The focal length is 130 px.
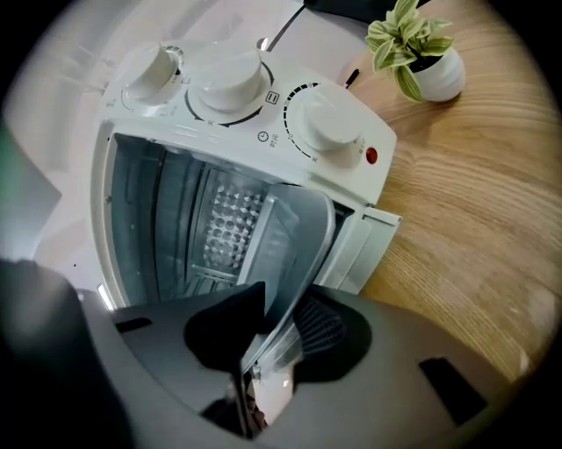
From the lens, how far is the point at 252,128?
0.065 metres

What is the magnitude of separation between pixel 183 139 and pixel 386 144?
14.4 centimetres

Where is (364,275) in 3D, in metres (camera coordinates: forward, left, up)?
(0.081, -0.061, -0.041)

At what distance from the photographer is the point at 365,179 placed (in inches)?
3.43

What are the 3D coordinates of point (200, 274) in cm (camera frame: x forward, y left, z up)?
(33.9, 23.3, -16.5)

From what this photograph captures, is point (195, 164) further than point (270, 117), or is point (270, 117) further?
point (195, 164)

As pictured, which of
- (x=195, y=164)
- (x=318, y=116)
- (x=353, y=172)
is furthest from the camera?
(x=195, y=164)

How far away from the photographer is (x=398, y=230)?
0.290ft

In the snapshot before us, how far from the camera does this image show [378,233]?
0.081m

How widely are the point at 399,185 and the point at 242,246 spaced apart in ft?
1.162

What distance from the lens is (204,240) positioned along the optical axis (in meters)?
0.332

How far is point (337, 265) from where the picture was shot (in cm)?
10.8

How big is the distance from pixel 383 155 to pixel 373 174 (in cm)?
1.8

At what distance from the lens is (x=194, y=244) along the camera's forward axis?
1.069ft

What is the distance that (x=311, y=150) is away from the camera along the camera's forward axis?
2.90 inches

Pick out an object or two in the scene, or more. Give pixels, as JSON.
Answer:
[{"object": "tray", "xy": [299, 229]}]

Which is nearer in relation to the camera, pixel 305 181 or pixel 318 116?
pixel 318 116

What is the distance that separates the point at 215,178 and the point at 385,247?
0.332 m
